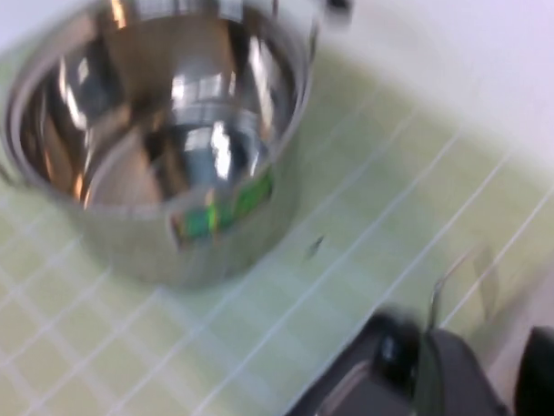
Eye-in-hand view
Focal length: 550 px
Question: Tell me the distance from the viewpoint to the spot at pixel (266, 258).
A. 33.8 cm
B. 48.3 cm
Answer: B

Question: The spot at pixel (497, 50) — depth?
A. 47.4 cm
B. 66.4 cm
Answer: A

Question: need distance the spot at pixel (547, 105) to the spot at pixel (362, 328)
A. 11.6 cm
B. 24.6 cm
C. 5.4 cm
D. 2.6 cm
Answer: B

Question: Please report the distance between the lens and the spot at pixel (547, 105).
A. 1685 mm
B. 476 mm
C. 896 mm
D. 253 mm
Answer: B

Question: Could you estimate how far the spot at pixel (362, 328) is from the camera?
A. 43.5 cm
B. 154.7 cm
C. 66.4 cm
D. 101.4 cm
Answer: A

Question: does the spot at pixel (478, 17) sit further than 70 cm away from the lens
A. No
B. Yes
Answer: A

